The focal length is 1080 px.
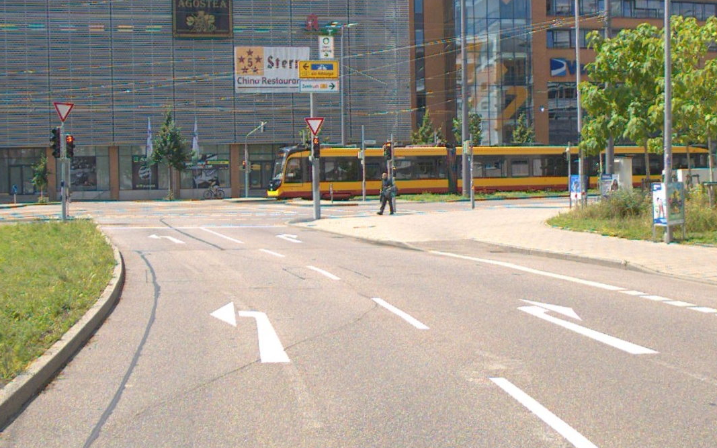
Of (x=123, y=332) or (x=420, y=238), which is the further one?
(x=420, y=238)

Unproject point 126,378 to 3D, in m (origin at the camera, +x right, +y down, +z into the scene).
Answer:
(-1.86, 1.18, 8.76)

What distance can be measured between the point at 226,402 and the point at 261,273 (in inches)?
446

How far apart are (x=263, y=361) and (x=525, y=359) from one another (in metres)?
2.29

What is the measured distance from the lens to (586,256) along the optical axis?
2146 cm

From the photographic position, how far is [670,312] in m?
12.9

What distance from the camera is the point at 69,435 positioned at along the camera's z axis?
6796 millimetres

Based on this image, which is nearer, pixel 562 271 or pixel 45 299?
pixel 45 299

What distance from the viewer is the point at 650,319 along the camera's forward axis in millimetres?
12283

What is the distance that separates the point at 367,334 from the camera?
11.2 m

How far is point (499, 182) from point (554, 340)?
66610mm

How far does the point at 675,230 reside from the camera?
2551 centimetres

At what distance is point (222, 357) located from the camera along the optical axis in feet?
32.0

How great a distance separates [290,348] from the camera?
10.3 m

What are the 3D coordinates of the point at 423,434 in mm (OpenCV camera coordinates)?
(400, 1236, 6752)

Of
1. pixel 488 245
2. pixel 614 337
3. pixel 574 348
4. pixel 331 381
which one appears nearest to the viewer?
pixel 331 381

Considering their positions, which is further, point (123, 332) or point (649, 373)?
point (123, 332)

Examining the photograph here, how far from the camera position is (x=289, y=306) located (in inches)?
541

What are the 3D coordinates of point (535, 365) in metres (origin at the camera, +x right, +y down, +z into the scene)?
(1.52, 1.16, 9.39)

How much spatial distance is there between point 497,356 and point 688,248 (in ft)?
44.4

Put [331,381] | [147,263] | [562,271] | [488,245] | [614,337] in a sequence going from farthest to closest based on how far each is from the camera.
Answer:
1. [488,245]
2. [147,263]
3. [562,271]
4. [614,337]
5. [331,381]

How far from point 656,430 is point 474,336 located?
435cm

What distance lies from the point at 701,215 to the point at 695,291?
417 inches
